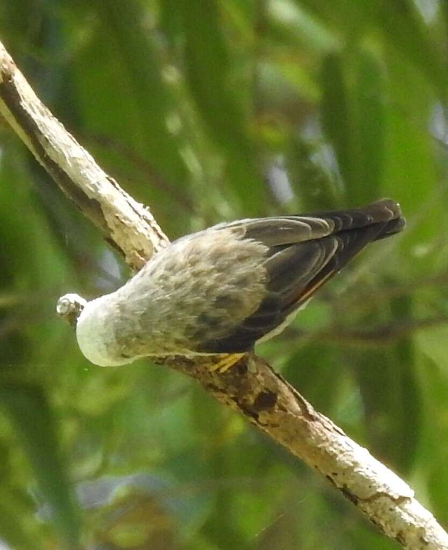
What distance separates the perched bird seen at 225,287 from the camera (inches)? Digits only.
15.8
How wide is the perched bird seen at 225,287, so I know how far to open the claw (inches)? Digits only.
1.5
